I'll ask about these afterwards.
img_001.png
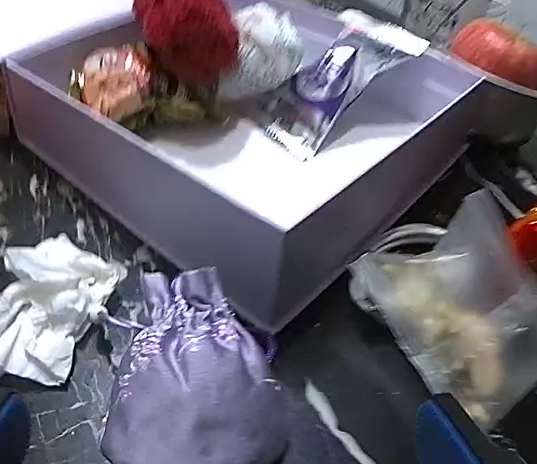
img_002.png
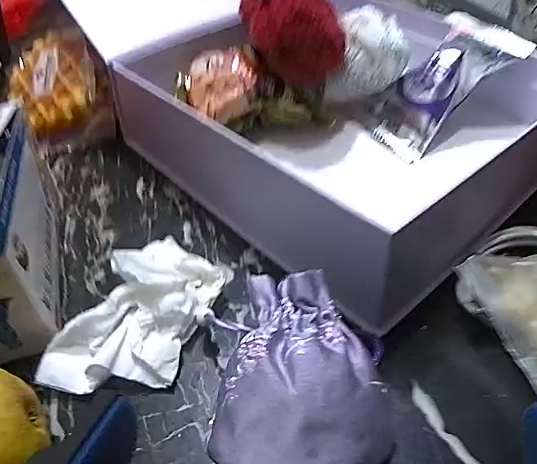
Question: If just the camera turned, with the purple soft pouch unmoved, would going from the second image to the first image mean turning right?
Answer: yes

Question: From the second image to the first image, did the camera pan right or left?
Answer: right

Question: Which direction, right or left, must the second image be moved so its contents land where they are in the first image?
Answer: left

